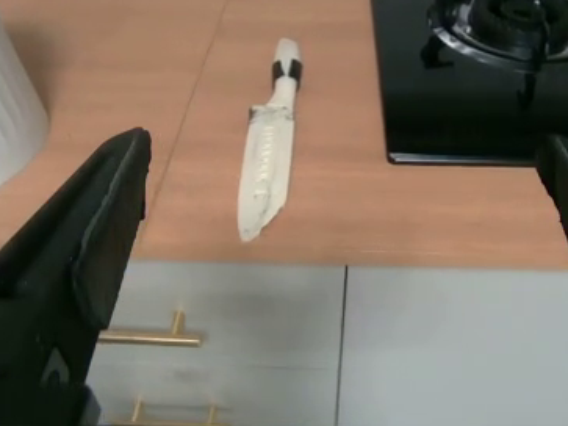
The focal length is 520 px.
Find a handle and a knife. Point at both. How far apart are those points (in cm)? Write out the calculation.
Handle: pixel (174, 339), depth ≈ 46.7 cm
Knife: pixel (265, 182), depth ≈ 40.8 cm
Offset in the image plane ≈ 17.0 cm
Depth offset = 46.7 − 40.8 = 5.9 cm
Straight-line distance = √(offset in the image plane² + depth offset²) = √(17.0² + 5.9²) = 18.0 cm
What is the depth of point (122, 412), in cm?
66.0
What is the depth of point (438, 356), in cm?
48.5
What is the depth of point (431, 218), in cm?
40.0
